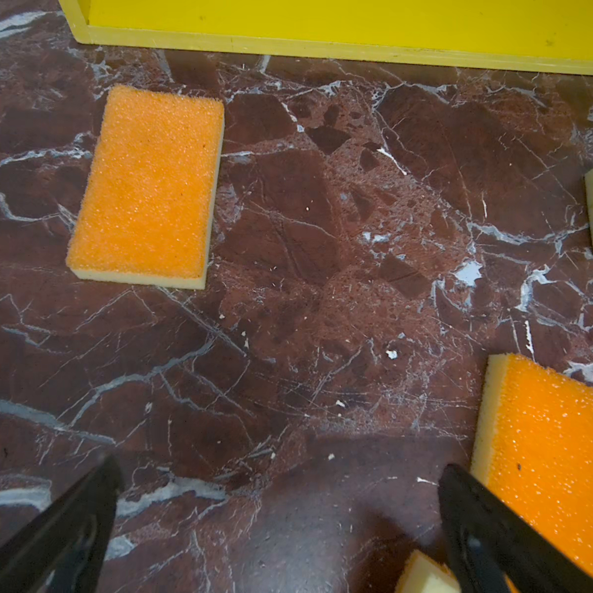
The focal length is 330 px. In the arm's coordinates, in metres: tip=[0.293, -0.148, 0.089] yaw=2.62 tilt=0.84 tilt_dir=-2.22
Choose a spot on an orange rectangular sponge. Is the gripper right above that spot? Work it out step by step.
Orange rectangular sponge: pixel (145, 219)
Going straight down, the gripper lands at: (254, 460)
Error right in the picture ~ -0.064 m
Error up in the picture ~ 0.115 m
Picture right, in the arm's axes = (cos(yaw), sin(yaw)) = (cos(2.62), sin(2.62)) = (-0.867, 0.498)
Picture up, in the arm's axes = (-sin(yaw), cos(yaw)) = (-0.498, -0.867)
Move = error right * picture right + error up * picture up = -0.064 * (-0.867, 0.498) + 0.115 * (-0.498, -0.867) = (-0.002, -0.132) m
Goal = tip + move = (0.293, -0.148) + (-0.002, -0.132) = (0.291, -0.280) m
Length of the move = sqrt((-0.002)**2 + (-0.132)**2) = 0.132 m
Lined up (within 0.02 m)? 0.132 >= 0.02, so no
